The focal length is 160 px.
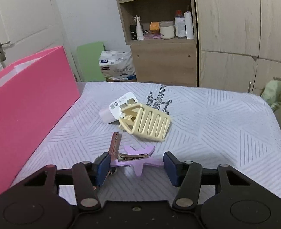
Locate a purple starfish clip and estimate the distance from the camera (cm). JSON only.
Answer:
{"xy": [136, 157], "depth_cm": 16.6}

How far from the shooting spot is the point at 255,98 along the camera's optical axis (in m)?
0.223

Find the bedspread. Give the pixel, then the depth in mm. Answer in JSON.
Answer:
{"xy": [224, 121], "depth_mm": 194}

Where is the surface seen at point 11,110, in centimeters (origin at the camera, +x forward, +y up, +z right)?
(16.3, 0.7, -16.9)

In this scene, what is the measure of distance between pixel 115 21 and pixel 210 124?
1.451 m

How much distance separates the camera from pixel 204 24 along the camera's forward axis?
78.5 centimetres

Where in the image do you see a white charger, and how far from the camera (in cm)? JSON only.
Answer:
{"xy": [116, 109], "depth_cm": 20.0}

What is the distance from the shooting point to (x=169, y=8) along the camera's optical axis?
3.397 feet

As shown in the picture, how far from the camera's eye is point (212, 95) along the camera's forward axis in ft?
0.789

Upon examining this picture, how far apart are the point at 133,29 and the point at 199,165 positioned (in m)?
1.167

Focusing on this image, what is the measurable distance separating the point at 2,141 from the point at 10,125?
0.079 ft

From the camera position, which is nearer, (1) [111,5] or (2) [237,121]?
(2) [237,121]

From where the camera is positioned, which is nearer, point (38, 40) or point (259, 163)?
point (259, 163)

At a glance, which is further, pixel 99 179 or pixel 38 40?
pixel 38 40

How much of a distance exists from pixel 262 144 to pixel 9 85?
326 mm

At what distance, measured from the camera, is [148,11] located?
1097 mm

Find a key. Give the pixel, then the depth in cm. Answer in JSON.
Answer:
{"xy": [114, 146], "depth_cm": 16.7}

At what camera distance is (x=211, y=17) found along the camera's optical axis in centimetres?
74.0

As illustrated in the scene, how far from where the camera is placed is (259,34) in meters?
0.668

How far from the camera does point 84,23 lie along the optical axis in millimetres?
1398

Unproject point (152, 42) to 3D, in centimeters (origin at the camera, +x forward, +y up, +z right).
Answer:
(100.6, 48.0, 8.2)
